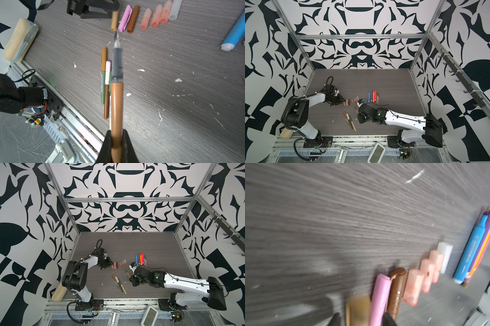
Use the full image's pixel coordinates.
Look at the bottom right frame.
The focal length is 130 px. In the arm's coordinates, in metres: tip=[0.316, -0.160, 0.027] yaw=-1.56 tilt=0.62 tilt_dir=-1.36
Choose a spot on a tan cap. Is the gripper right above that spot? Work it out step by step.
Tan cap: at (358, 325)
Where the gripper would land: (355, 316)
Gap right in the picture ~ 0.001 m
Gap up in the picture ~ -0.007 m
Picture right, in the arm's axes = (cos(yaw), sin(yaw)) = (cos(-1.56), sin(-1.56)) = (0.011, -1.000)
Picture up, in the arm's axes = (-sin(yaw), cos(yaw)) = (1.000, 0.011)
Move = gap right * picture right + gap up * picture up = 0.001 * (0.011, -1.000) + (-0.007) * (1.000, 0.011) = (-0.007, -0.001) m
Target = tip + move = (0.316, -0.160) + (-0.007, -0.001) = (0.309, -0.161) m
Distance to move = sqrt((-0.007)**2 + (-0.001)**2) = 0.007 m
Lined up (within 0.02 m)? 0.007 < 0.02, so yes
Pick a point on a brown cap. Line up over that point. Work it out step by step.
Brown cap: at (396, 291)
Where the gripper would land: (355, 316)
Gap right in the picture ~ 0.047 m
Gap up in the picture ~ 0.000 m
Picture right, in the arm's axes = (cos(yaw), sin(yaw)) = (cos(-1.56), sin(-1.56)) = (0.011, -1.000)
Picture up, in the arm's axes = (-sin(yaw), cos(yaw)) = (1.000, 0.011)
Move = gap right * picture right + gap up * picture up = 0.047 * (0.011, -1.000) + 0.000 * (1.000, 0.011) = (0.001, -0.047) m
Target = tip + move = (0.316, -0.160) + (0.001, -0.047) = (0.317, -0.207) m
Distance to move = sqrt(0.001**2 + (-0.047)**2) = 0.047 m
Lined up already (within 0.02 m)? 0.047 >= 0.02, so no
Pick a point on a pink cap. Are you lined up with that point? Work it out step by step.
Pink cap: at (377, 306)
Where the gripper would land: (355, 316)
Gap right in the picture ~ 0.023 m
Gap up in the picture ~ -0.005 m, ignoring height (the point only appears above the landing spot because of the viewpoint)
Picture right, in the arm's axes = (cos(yaw), sin(yaw)) = (cos(-1.56), sin(-1.56)) = (0.011, -1.000)
Picture up, in the arm's axes = (-sin(yaw), cos(yaw)) = (1.000, 0.011)
Move = gap right * picture right + gap up * picture up = 0.023 * (0.011, -1.000) + (-0.005) * (1.000, 0.011) = (-0.005, -0.023) m
Target = tip + move = (0.316, -0.160) + (-0.005, -0.023) = (0.311, -0.183) m
Distance to move = sqrt((-0.005)**2 + (-0.023)**2) = 0.024 m
Lined up (within 0.02 m)? 0.024 >= 0.02, so no
